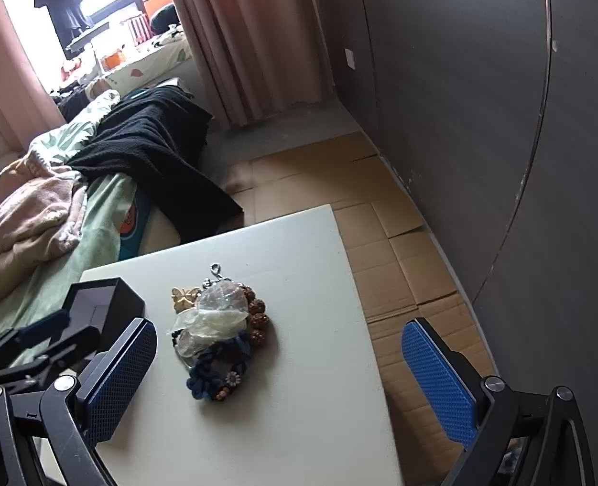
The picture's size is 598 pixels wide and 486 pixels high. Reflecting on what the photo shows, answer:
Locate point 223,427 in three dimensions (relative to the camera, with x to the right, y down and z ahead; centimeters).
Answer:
(-6.7, 17.3, 22.8)

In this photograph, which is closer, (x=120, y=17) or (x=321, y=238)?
(x=321, y=238)

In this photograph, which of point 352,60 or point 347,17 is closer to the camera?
point 347,17

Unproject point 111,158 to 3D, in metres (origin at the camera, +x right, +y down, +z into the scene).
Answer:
(-0.510, -0.230, 0.665)

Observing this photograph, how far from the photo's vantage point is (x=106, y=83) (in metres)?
1.272

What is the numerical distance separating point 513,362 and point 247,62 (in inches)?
64.07

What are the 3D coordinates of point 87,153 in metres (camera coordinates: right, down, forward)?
(-0.612, -0.260, 0.666)

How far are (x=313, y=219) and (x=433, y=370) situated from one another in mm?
304

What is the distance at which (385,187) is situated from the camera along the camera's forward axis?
1037 millimetres

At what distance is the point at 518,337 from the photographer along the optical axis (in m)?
0.461

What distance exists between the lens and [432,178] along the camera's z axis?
29.82 inches

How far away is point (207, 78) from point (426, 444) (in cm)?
170.2

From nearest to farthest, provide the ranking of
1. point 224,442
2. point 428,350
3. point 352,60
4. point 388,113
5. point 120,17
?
1. point 428,350
2. point 224,442
3. point 388,113
4. point 352,60
5. point 120,17

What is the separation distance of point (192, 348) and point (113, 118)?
116.2 centimetres

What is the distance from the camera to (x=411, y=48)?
1.919 feet

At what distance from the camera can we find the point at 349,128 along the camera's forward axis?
4.457 feet

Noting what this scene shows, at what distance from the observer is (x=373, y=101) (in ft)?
3.389

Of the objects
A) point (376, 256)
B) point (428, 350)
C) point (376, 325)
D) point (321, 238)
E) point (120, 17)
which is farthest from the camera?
point (120, 17)

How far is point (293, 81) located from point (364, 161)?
0.671m

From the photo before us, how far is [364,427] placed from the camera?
0.206 metres

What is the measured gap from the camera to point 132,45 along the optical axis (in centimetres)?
163.8

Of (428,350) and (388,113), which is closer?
(428,350)

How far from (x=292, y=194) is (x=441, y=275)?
629 millimetres
